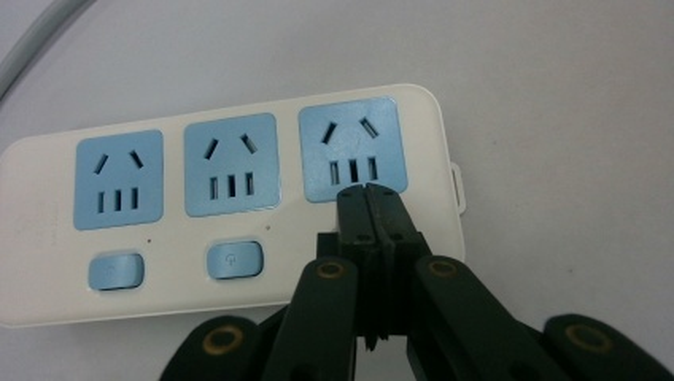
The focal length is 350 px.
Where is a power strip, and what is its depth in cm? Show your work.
Location: (167, 210)
Opposite edges: (208, 111), (236, 307)
Apparent size = √((236 − 208)² + (307 − 111)²) = 198 px
True size ≈ 7.0 cm
Distance from the camera = focal length × true size ÷ apparent size = 350 × 7.0 ÷ 198 = 12.4 cm
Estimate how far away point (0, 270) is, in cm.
12.2
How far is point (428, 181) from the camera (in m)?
0.11
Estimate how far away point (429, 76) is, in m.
0.15
